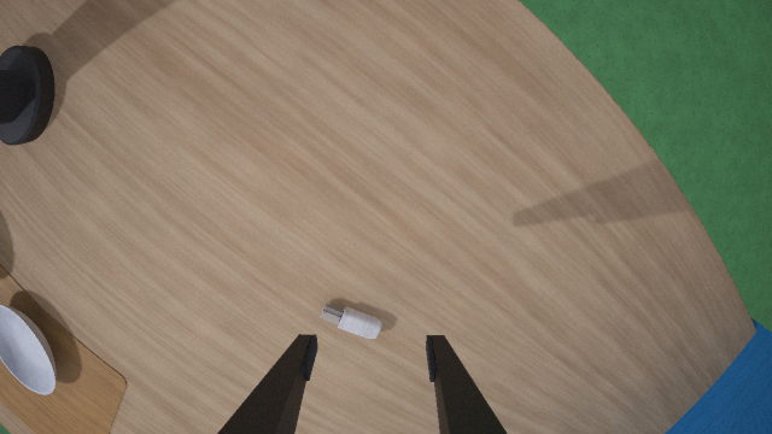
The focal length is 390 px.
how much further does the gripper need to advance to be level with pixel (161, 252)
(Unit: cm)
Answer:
9.8
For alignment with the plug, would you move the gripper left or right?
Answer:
left
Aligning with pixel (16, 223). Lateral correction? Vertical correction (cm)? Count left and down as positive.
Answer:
[+36.8, -2.7]
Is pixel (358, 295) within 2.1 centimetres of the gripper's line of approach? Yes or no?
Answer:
no
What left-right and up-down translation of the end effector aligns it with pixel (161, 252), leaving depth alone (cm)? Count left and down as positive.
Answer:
[+17.7, -0.3]
